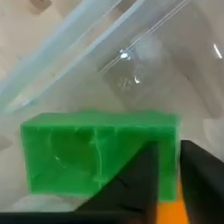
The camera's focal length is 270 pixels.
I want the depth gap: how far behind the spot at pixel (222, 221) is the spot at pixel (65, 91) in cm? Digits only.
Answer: 9.3
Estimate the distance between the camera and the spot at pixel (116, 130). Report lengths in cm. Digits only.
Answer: 11.0
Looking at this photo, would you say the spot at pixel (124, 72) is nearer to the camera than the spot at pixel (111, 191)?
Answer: No.
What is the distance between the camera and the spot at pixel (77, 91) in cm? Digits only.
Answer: 15.2
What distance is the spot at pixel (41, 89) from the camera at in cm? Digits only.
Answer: 15.6
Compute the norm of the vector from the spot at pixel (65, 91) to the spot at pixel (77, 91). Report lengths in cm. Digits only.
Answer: 0.7
